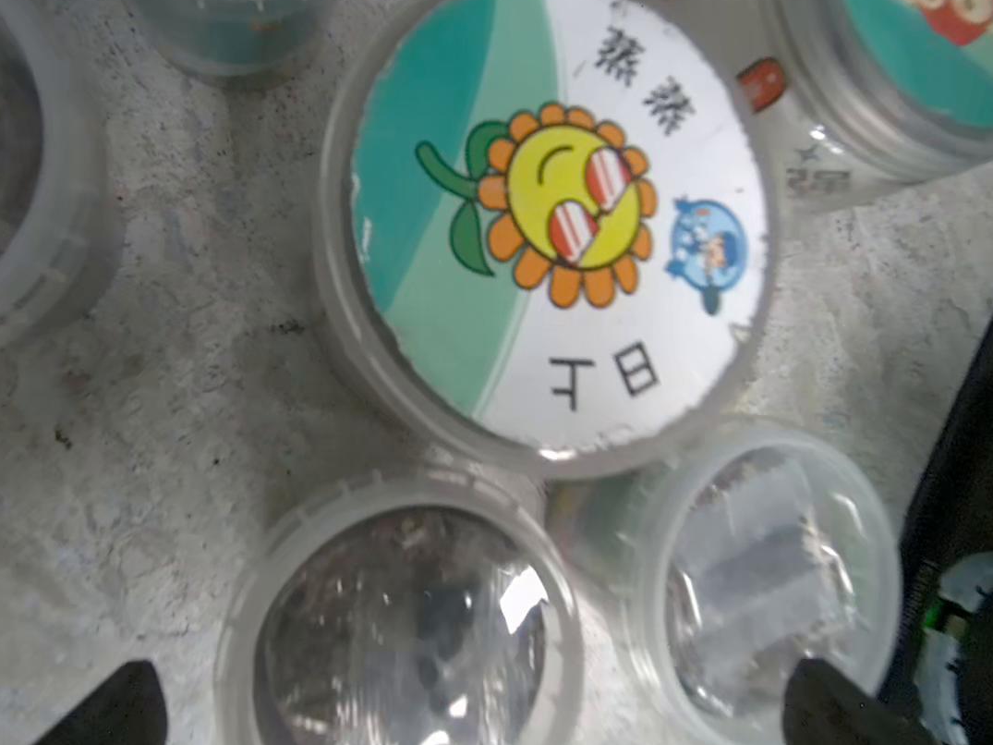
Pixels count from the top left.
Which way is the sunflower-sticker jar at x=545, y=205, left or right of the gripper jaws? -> right
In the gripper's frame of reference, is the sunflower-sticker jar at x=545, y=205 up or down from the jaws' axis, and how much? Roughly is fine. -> 6cm up
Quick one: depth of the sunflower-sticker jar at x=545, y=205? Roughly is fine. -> around 10cm
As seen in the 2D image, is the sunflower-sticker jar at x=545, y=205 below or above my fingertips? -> above
